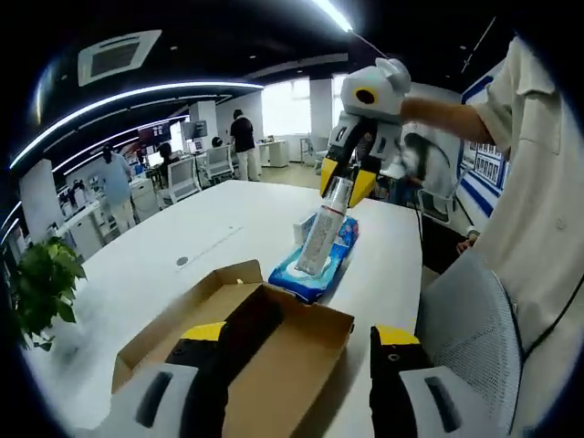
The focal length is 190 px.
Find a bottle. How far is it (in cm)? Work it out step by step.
Pixel: (326, 232)
Edges: (306, 272), (346, 179)
Span in pixels = √((346 - 306)² + (272 - 179)²) = 101 px
Real span ≈ 12.2 cm
Depth = focal length · real span / span in pixels = 190 · 12.2 / 101 = 23.0 cm
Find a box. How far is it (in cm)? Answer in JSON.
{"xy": [245, 342], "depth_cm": 27.5}
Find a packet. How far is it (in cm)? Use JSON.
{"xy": [312, 283], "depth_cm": 36.6}
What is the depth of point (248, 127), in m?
3.03
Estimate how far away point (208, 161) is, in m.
2.68
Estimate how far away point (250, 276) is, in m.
0.32
